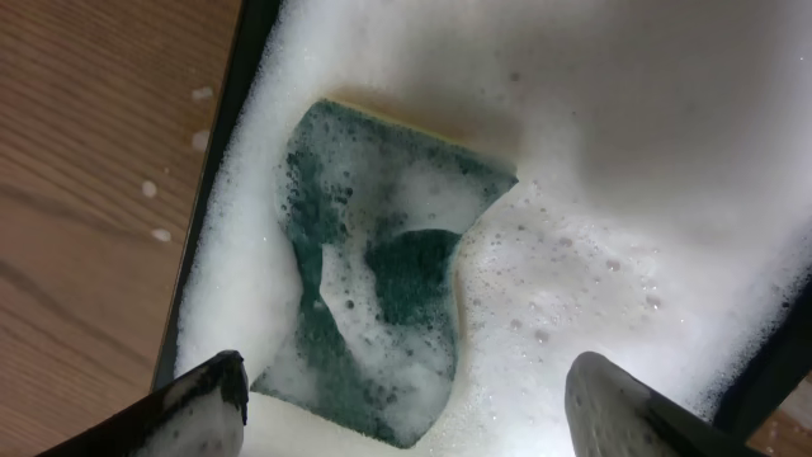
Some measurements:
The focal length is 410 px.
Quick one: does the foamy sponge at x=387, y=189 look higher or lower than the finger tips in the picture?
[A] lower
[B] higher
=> B
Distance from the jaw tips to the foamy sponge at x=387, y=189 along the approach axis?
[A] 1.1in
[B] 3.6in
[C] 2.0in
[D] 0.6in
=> C
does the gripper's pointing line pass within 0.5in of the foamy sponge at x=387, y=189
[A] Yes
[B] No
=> B
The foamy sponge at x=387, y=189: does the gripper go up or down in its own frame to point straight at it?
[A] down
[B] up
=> B
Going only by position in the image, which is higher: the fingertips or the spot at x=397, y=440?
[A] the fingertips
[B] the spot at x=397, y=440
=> A
